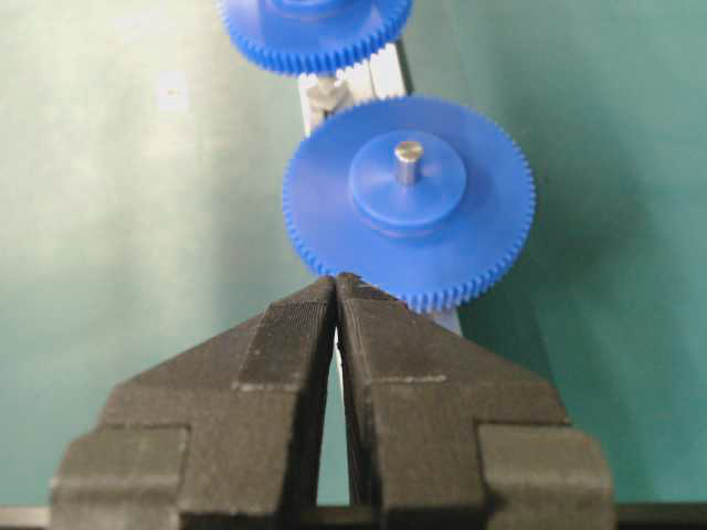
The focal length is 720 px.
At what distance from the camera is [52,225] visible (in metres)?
0.396

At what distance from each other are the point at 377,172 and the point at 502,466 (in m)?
0.267

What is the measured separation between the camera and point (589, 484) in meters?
0.072

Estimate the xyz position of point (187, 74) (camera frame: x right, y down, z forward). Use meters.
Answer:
(-0.101, -0.125, 0.446)

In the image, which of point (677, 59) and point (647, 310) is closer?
point (647, 310)

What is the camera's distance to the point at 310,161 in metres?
0.346

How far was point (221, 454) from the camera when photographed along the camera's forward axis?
0.243ft

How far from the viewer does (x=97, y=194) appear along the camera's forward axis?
0.405m

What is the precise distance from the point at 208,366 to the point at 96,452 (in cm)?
2.3

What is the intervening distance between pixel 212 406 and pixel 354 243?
24.8 cm

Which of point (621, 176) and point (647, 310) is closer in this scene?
point (647, 310)

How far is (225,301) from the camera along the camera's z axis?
14.59 inches

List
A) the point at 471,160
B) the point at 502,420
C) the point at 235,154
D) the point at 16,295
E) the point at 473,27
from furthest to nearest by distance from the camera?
the point at 473,27 → the point at 235,154 → the point at 16,295 → the point at 471,160 → the point at 502,420

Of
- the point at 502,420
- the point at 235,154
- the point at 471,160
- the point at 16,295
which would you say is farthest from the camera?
the point at 235,154

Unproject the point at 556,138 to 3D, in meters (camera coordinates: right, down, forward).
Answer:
(0.119, -0.079, 0.413)

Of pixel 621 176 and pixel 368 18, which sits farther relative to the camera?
pixel 621 176

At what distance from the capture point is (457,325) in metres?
0.340

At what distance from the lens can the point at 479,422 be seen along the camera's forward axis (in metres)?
0.079

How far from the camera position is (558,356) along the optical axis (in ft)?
1.149

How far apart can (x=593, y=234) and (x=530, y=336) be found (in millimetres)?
71

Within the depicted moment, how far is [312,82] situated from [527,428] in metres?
0.349

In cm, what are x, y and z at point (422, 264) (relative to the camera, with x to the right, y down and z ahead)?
(3.3, -0.5, 32.0)

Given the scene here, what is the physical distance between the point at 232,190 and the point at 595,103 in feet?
0.719
